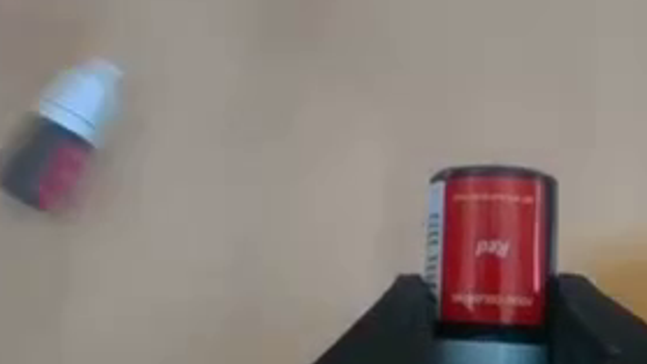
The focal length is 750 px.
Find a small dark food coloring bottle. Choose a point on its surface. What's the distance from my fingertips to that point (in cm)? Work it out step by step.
Where the fingertips would meet: at (481, 321), depth ≈ 10.9 cm
Small dark food coloring bottle: at (47, 158), depth ≈ 21.7 cm
Ahead = object depth - fingertip depth = 21.7 - 10.9 = 10.8 cm
Right of the fingertips ≈ -11.5 cm
Down from the fingertips ≈ -2.8 cm
Total distance = sqrt(ahead^2 + right^2 + down^2) = sqrt(10.8^2 + (-11.5)^2 + (-2.8)^2) = 16.0 cm
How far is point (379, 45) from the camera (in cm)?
26.1
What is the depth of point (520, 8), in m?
0.274
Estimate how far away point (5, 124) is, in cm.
23.0
